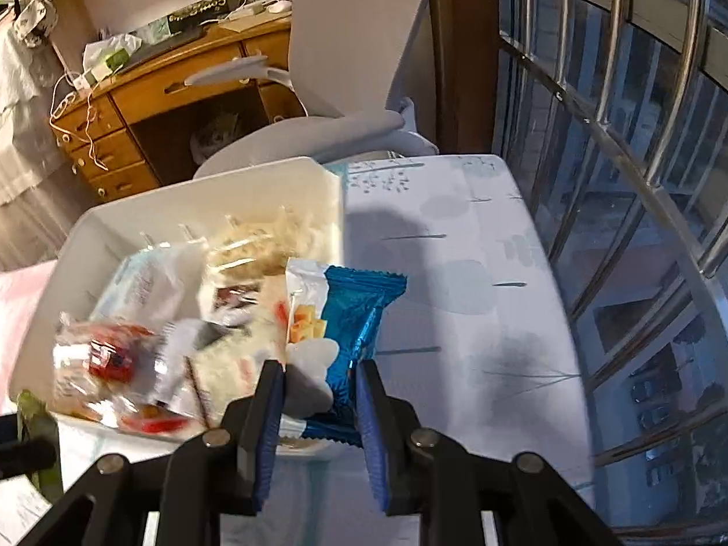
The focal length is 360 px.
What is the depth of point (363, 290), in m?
0.140
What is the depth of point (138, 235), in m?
0.386
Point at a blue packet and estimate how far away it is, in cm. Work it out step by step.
Position in the image: (334, 303)
Edges: (321, 438), (347, 268)
Apparent size = √((347 - 321)² + (438 - 268)²) = 172 px
Physical size ≈ 6.8 cm
Depth = focal length × physical size / apparent size = 360 × 6.8 / 172 = 14.2 cm
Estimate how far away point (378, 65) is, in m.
0.525
